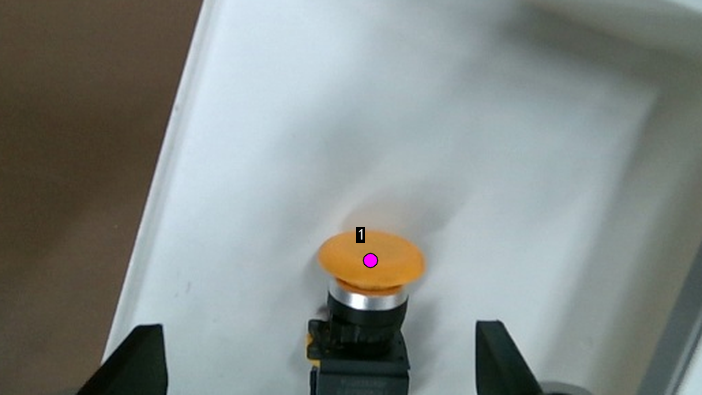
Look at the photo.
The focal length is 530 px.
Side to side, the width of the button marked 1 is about 3.7cm.
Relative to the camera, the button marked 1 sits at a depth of 17.9cm.
